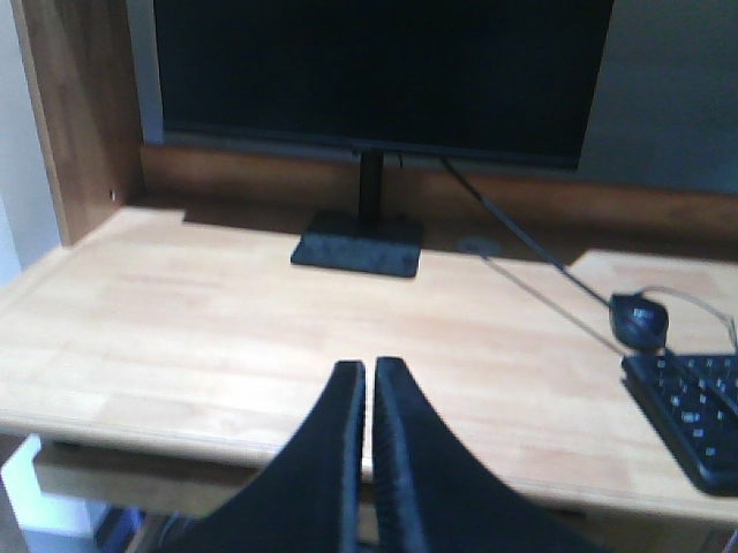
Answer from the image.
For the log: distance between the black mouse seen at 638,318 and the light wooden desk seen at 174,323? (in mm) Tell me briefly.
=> Estimated: 524 mm.
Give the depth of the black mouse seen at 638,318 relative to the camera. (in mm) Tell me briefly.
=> 655 mm.
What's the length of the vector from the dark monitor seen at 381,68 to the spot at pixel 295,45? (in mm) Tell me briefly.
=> About 107 mm, straight-line.
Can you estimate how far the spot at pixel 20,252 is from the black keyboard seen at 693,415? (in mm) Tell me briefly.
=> My estimate is 835 mm.
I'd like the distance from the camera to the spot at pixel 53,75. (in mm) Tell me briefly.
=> 703 mm from the camera.
